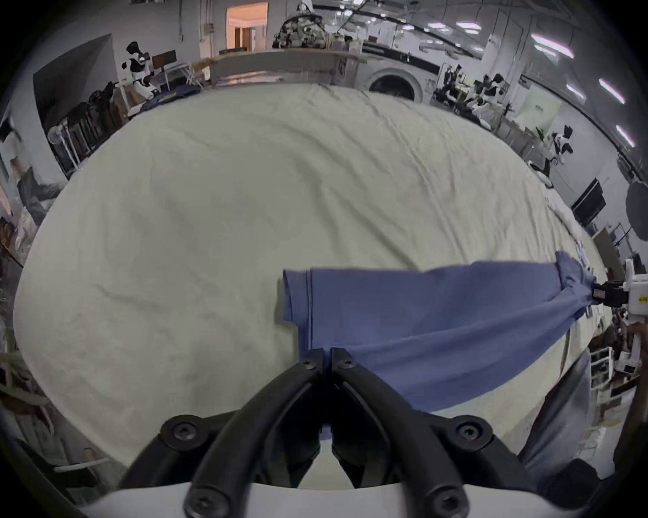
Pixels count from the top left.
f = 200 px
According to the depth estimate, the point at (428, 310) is 16.5 cm from the camera.
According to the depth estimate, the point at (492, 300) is 17.0 cm from the camera.
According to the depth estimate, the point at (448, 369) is 14.5 cm from the camera.
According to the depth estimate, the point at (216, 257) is 17.5 cm from the camera.
